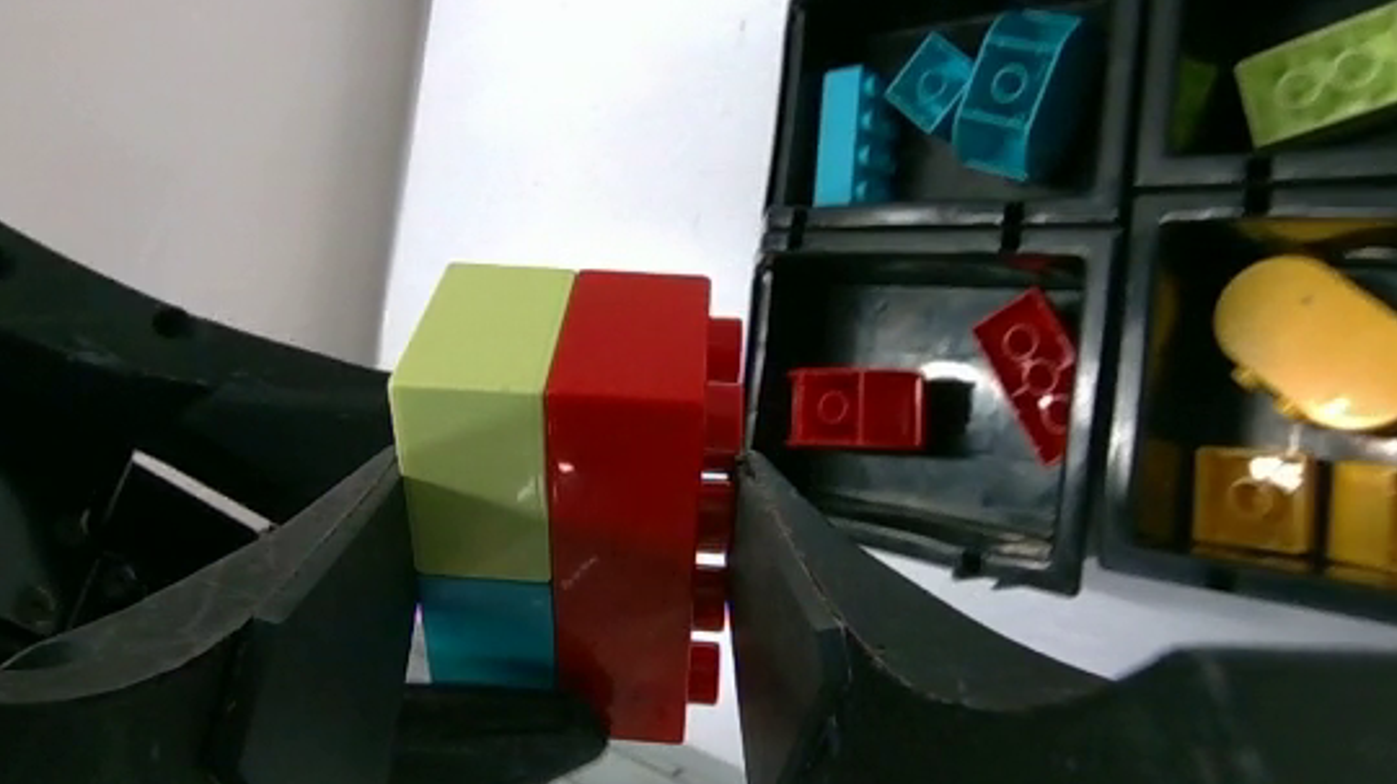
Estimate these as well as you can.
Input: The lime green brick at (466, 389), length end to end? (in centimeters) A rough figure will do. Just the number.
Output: 4
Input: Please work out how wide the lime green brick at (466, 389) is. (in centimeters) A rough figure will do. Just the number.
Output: 2
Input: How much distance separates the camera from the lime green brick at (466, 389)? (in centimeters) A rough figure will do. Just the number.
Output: 12
